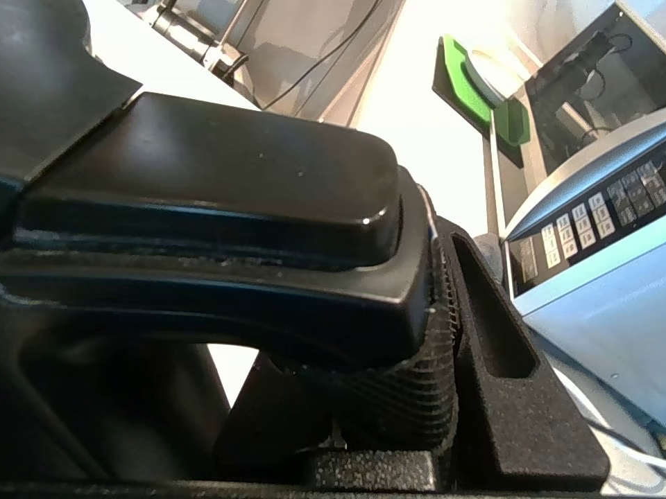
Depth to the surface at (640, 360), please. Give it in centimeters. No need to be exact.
50
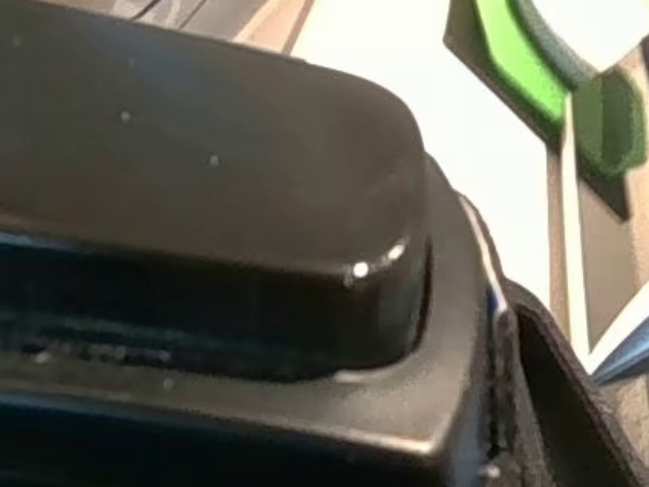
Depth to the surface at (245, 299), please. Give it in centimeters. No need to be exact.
6
